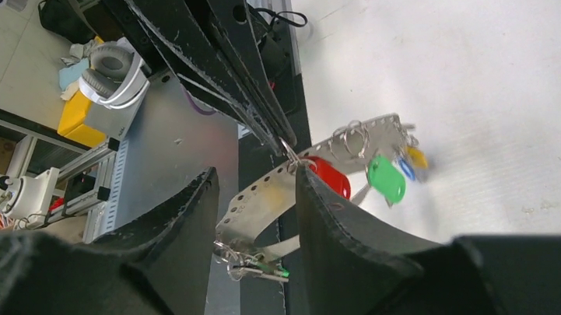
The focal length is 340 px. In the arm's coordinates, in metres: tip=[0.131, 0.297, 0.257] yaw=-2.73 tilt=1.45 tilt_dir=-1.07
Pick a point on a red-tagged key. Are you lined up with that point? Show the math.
Red-tagged key: at (342, 184)
Spot straight below the gripper: (417, 255)
Offset right in the image ~ 0.003 m
Offset up in the image ~ 0.019 m
Image right, in the arm's axes = (cos(yaw), sin(yaw)) = (cos(-2.73), sin(-2.73)) = (-0.916, -0.400)
Image up, in the arm's axes = (-sin(yaw), cos(yaw)) = (0.400, -0.916)
Move = offset right * image right + offset up * image up = 0.003 * (-0.916, -0.400) + 0.019 * (0.400, -0.916) = (0.005, -0.019) m
Goal = tip + move = (0.131, 0.297) + (0.005, -0.019) = (0.136, 0.278) m
Length of the move = sqrt(0.005**2 + (-0.019)**2) = 0.01965 m
Lined up (within 0.02 m)? 0.01965 < 0.02, so yes
